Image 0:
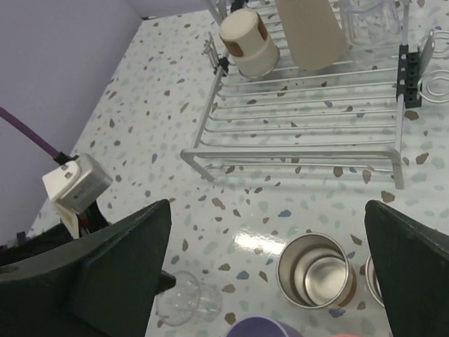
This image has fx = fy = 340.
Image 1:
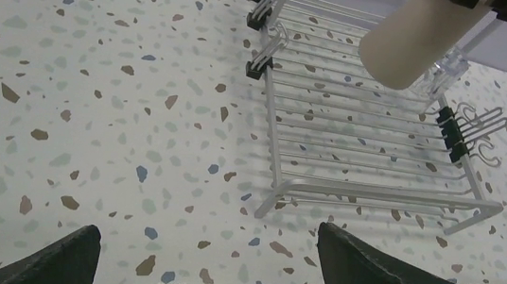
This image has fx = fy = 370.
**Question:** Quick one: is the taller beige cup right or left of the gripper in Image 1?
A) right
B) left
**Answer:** A)

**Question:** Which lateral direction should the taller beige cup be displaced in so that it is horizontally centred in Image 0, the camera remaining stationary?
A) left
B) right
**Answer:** A)

